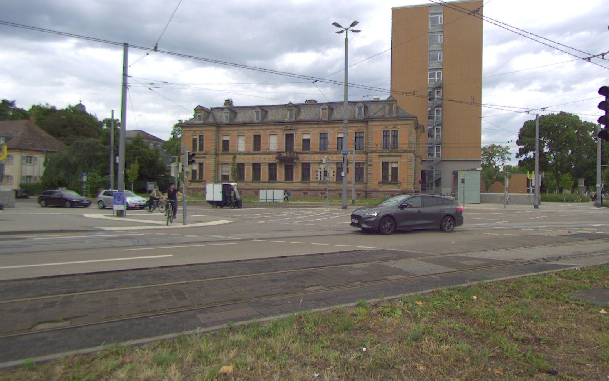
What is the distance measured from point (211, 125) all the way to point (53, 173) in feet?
80.8

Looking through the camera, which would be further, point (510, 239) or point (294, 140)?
point (294, 140)

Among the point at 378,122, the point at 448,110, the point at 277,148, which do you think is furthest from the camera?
the point at 448,110

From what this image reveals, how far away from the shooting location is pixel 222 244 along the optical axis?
10.2m

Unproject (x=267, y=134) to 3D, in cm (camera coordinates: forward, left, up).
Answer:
(5683, 535, 797)

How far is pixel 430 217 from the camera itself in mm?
14167

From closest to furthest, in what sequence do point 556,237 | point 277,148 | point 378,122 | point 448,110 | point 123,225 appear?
point 556,237, point 123,225, point 378,122, point 277,148, point 448,110

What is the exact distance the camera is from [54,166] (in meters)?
60.5

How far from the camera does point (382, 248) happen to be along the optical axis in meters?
9.29

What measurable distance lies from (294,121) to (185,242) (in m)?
45.9

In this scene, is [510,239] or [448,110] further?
[448,110]

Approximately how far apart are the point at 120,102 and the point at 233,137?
37707 mm

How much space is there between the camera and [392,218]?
13.6 m

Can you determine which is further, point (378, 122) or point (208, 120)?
point (208, 120)

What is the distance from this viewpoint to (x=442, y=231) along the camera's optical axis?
43.8 feet

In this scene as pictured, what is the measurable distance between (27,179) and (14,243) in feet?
215

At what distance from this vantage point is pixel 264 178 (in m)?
56.8

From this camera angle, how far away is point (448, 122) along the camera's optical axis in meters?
73.7

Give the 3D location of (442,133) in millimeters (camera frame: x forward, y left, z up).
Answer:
(74036, -27728, 11091)

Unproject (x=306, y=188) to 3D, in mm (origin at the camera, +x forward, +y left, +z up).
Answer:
(54689, -363, 271)

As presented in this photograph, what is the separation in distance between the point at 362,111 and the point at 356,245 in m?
44.8

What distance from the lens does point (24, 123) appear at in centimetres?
6897

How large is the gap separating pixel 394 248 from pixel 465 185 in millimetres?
44985
